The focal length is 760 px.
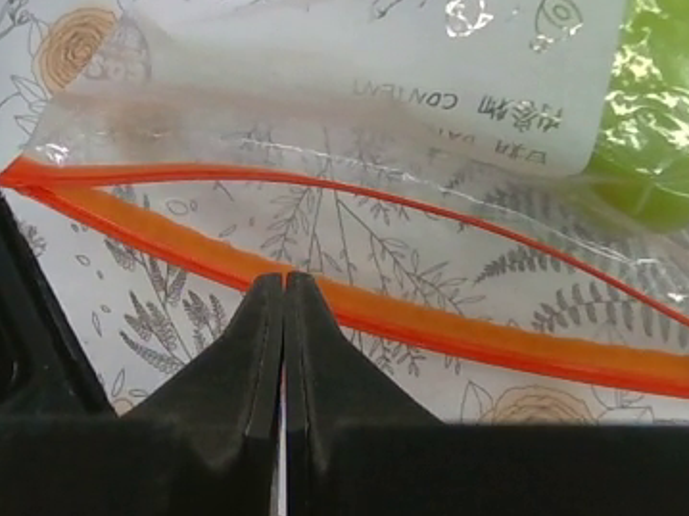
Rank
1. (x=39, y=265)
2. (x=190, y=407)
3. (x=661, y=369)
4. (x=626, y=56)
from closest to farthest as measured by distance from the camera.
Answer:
1. (x=190, y=407)
2. (x=626, y=56)
3. (x=661, y=369)
4. (x=39, y=265)

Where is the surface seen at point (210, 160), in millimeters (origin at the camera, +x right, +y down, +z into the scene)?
(-48, -35, 266)

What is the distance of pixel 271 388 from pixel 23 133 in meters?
0.232

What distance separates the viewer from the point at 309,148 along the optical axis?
26.2 cm

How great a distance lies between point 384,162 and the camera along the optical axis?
0.257 meters

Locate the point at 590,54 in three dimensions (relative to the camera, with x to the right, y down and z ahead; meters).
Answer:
(0.054, -0.045, 0.165)

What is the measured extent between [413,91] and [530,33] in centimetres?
2.8

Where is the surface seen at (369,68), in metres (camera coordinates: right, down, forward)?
(0.005, -0.042, 0.166)

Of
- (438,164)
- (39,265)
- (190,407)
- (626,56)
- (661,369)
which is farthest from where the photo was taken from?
(39,265)

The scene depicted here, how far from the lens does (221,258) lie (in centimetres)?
24.9

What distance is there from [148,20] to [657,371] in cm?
17.6

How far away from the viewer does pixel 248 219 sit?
0.263 metres

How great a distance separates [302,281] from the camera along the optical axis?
139 mm

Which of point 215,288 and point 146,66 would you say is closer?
point 146,66

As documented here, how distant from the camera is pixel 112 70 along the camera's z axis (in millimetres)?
189

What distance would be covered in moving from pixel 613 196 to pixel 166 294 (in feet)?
0.506

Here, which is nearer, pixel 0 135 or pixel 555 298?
pixel 555 298

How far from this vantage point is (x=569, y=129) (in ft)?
0.546

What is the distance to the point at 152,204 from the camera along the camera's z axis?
269 mm

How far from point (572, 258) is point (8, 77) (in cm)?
22.1

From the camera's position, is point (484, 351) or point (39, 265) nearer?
point (484, 351)

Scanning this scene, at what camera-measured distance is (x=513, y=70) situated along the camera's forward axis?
165 mm
